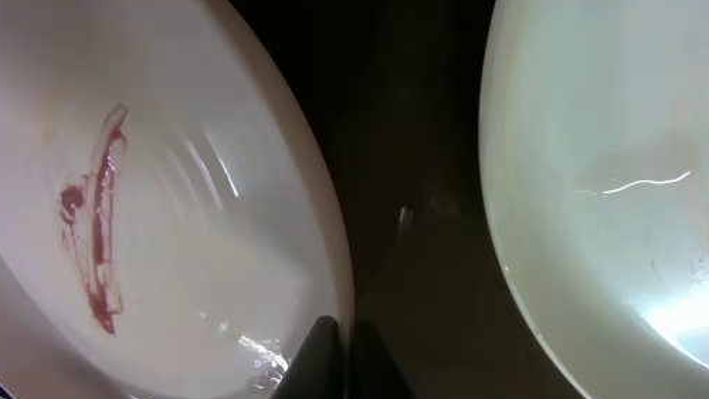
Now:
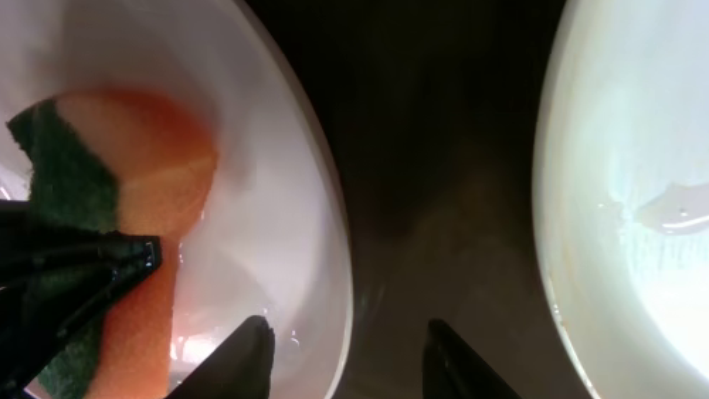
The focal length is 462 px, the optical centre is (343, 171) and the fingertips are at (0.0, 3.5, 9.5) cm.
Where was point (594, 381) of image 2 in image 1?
[544, 333]
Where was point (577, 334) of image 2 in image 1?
[524, 286]
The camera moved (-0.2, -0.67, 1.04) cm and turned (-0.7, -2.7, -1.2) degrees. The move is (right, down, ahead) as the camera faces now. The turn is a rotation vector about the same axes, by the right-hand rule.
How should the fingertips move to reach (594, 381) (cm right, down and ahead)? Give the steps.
Same point in image 1: (544, 333)
Lens distortion: small
Corrected for the turn = (544, 333) rotated by (0.7, 2.7, 1.2) degrees = (566, 335)
Disparity in y = 335 - 381 = -46 px
Pixels from centre = 335 - 171 = 164 px
Depth = (focal length * move down - pixels from centre * move ahead) / disparity = (462 * (-0.67) - 164 * 1.04) / (-46) = (-309.54 - 170.56) / (-46) = -480.1 / (-46) = 10.4 cm
Right of the camera = (x - centre x) * depth / focal length = (594 - 343) * 10.4 / 462 = 5.7 cm
Down from the camera = (y - centre y) * depth / focal length = (381 - 171) * 10.4 / 462 = 4.7 cm
Offset = (right, down, depth) - fingertips = (5.7, 4.7, 10.4) - (0.0, 3.5, 9.5) = (5.7, 1.2, 0.9) cm
Between the fingers? no
